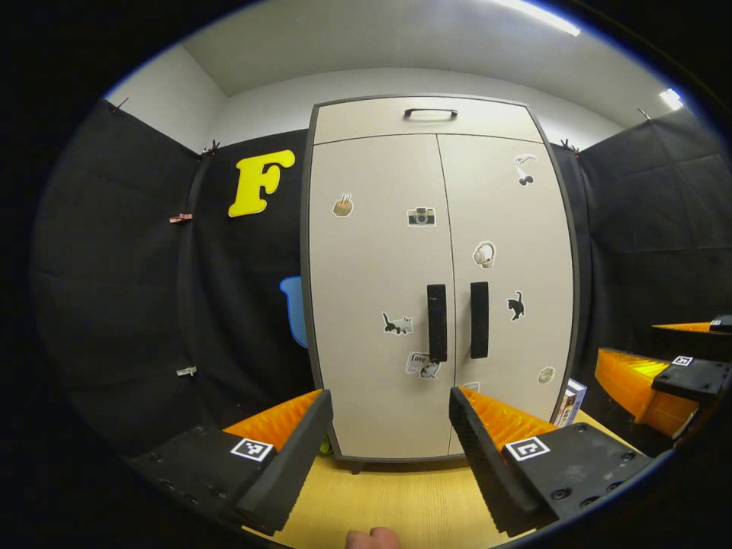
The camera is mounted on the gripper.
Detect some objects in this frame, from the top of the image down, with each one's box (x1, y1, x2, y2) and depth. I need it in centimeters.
- beige cabinet: [302, 96, 576, 461], 40.9 cm
- yellow letter F: [228, 150, 295, 217], 82.3 cm
- blue letter: [280, 276, 308, 348], 81.7 cm
- small box: [554, 379, 586, 427], 41.8 cm

